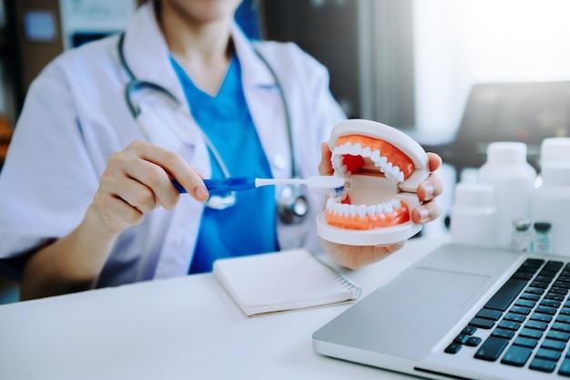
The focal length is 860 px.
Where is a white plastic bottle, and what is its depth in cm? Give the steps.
Pixel: (508, 185)
Edge pixels: (507, 142), (509, 246)
Apparent span = sqrt((509 - 507)^2 + (246 - 142)^2) = 104 px
Real span: about 12.2 cm
Depth = focal length * real span / apparent span = 860 * 12.2 / 104 = 100.9 cm
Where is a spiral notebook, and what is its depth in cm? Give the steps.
Pixel: (282, 282)
Edge pixels: (215, 276), (359, 287)
Apparent span = sqrt((359 - 215)^2 + (287 - 276)^2) = 144 px
Real span: about 15.4 cm
Depth = focal length * real span / apparent span = 860 * 15.4 / 144 = 92.0 cm
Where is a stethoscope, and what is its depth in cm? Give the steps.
Pixel: (287, 195)
Edge pixels: (117, 47), (307, 206)
Apparent span = sqrt((307 - 117)^2 + (206 - 47)^2) = 248 px
Real span: about 33.6 cm
Depth = focal length * real span / apparent span = 860 * 33.6 / 248 = 116.5 cm
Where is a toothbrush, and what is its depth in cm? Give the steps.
Pixel: (259, 181)
Edge pixels: (172, 183), (343, 183)
Apparent span = 343 - 172 = 171 px
Real span: about 17.0 cm
Depth = focal length * real span / apparent span = 860 * 17.0 / 171 = 85.5 cm
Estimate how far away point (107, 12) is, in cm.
115.7
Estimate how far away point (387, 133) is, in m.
0.809
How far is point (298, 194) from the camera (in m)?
1.182
